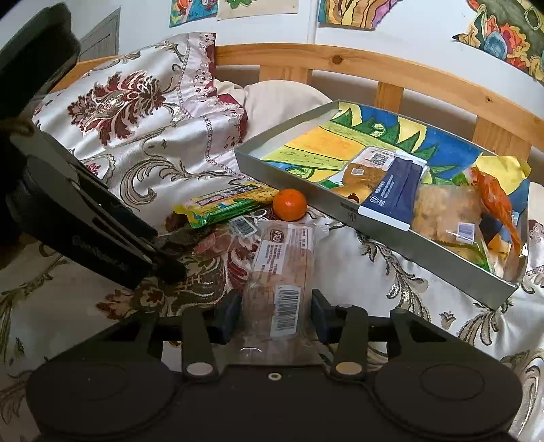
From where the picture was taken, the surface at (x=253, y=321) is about 117 mm away.
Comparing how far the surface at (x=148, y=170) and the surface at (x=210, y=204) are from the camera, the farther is the surface at (x=148, y=170).
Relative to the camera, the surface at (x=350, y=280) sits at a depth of 190 mm.
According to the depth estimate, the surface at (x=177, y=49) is 391 mm from the camera.
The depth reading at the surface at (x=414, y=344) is 62 mm.
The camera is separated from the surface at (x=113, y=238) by 100 mm.
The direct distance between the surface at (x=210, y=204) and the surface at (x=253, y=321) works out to 153 mm.
